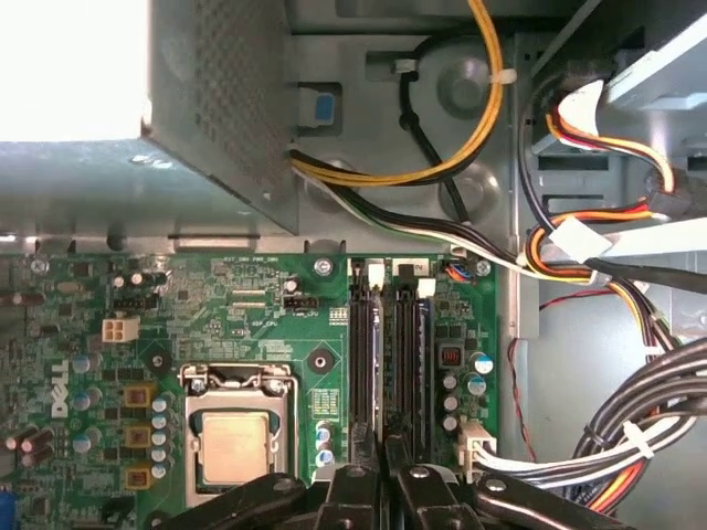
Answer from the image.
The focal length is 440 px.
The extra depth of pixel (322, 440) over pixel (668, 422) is 5.4 centimetres.
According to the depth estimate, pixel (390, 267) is 19.3 centimetres from the camera.
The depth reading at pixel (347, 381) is 19.7 centimetres.
